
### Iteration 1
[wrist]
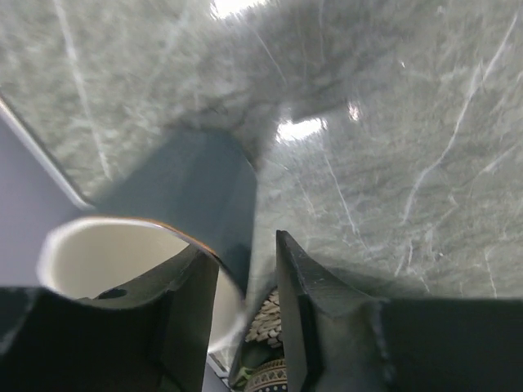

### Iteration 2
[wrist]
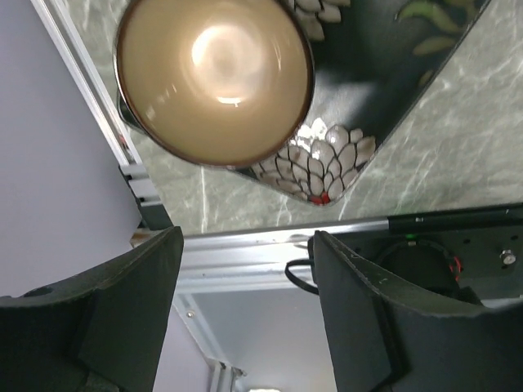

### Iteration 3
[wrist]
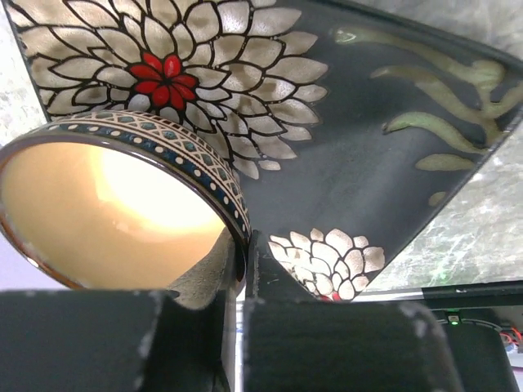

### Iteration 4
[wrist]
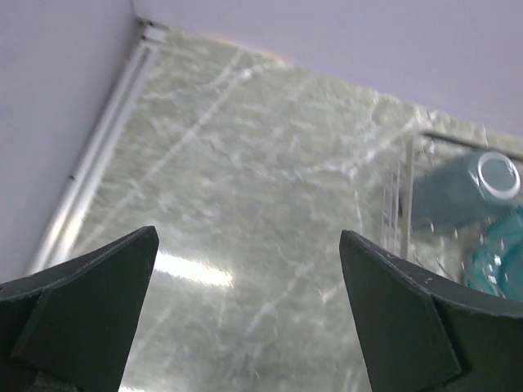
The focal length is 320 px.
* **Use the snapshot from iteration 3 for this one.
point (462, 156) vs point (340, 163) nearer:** point (462, 156)
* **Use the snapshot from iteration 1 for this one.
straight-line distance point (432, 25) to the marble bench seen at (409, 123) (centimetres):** 5.1
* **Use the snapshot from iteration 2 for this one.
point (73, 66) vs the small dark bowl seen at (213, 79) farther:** point (73, 66)
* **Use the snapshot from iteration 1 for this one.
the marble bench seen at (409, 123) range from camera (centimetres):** 18.7
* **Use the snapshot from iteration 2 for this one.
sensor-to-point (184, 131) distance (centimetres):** 20.8
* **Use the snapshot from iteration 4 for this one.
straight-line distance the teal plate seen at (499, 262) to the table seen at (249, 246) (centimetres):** 31.6
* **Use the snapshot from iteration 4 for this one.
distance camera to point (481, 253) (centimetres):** 41.6
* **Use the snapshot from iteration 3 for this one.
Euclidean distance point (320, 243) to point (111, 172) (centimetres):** 13.5
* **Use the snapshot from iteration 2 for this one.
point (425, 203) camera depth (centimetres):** 29.4
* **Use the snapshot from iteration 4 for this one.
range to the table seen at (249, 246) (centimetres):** 40.7
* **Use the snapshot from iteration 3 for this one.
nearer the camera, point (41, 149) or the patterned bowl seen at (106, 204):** point (41, 149)
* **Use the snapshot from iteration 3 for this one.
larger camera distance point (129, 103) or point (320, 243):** point (320, 243)
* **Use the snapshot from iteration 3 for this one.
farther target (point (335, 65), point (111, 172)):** point (111, 172)
